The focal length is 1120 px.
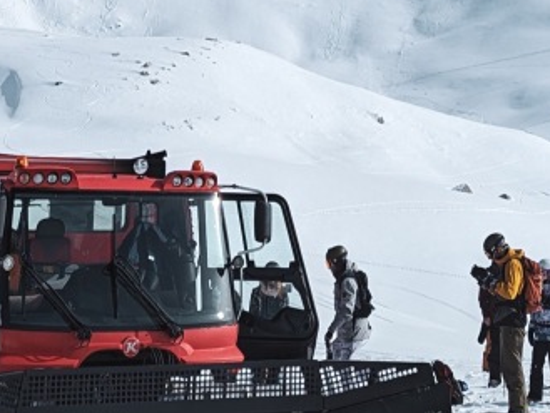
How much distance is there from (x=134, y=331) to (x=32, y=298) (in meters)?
0.63

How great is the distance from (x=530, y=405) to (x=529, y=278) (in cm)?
170

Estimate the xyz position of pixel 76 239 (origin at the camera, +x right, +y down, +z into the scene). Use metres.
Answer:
(-1.20, 0.20, 7.05)

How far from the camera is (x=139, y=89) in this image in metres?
44.2

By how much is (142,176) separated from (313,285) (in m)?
12.3

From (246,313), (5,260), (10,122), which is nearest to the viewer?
(5,260)

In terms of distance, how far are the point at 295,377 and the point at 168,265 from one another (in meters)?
1.08

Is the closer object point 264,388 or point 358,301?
point 264,388

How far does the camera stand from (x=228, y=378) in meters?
6.82

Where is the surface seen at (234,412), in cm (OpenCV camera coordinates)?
(-23, 122, 682)

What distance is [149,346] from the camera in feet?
22.8

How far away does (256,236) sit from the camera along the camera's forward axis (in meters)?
7.30

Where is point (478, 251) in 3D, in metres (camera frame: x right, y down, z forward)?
(4.53, 1.02, 24.62)

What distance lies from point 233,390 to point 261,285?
1544 millimetres

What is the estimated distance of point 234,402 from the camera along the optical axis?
6.83 m

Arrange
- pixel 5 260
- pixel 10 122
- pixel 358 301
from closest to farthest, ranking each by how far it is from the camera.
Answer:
pixel 5 260
pixel 358 301
pixel 10 122

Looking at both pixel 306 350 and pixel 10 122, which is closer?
pixel 306 350

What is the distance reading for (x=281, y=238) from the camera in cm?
2396

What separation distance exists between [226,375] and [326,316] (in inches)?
432

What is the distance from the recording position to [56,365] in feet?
22.5

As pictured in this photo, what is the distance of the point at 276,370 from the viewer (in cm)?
702

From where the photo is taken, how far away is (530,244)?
26349 millimetres

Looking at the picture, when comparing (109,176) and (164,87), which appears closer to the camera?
(109,176)
